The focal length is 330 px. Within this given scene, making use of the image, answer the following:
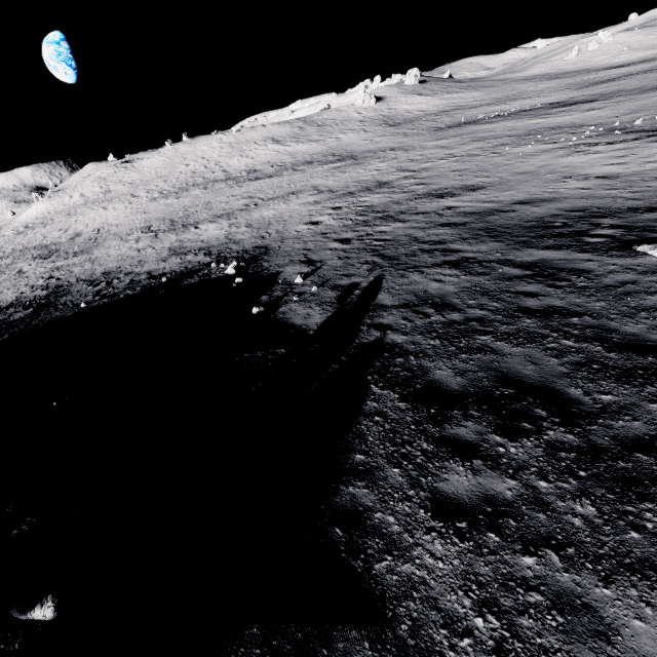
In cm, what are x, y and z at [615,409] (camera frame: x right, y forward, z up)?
(447, 512, -126)

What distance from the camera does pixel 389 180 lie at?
87.0 feet

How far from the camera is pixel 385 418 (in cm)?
574

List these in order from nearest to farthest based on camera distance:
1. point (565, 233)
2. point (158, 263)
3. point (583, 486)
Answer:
point (583, 486)
point (565, 233)
point (158, 263)

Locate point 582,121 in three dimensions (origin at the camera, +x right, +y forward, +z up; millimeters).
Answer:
(22285, 28812, 18143)

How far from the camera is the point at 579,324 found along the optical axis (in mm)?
7234

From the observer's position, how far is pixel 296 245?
17.5 meters

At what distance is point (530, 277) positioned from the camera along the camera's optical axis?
9609mm

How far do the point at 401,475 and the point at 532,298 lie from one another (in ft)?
21.3

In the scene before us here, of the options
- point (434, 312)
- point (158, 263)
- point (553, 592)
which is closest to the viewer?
point (553, 592)

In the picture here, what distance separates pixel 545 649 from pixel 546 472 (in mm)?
1984

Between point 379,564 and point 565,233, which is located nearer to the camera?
point 379,564

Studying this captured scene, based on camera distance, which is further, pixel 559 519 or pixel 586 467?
pixel 586 467

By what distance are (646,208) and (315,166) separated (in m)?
33.0

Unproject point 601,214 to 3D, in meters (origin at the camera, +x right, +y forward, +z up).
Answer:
(10.64, 12.83, 4.47)

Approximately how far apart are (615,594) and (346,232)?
1654 cm

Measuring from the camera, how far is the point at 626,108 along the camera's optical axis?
2948 cm

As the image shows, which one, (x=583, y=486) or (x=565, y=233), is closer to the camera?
(x=583, y=486)

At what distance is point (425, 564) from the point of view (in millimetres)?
3688

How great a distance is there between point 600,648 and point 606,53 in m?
120

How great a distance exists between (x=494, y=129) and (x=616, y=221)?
2906cm

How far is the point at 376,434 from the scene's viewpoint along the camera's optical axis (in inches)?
214

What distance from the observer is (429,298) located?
31.4 ft
